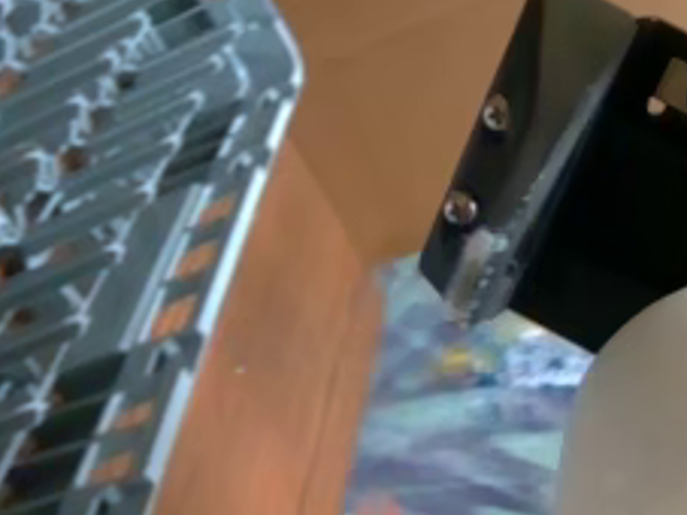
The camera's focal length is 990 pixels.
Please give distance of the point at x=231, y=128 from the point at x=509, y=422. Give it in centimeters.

About 55.3 cm

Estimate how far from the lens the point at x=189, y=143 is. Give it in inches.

About 27.3 in

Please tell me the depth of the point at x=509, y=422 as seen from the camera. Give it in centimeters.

About 109.2 cm

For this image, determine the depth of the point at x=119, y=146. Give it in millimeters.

About 614 mm

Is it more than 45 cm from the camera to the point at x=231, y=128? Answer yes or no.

Yes

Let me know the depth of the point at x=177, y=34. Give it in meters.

About 0.715 m

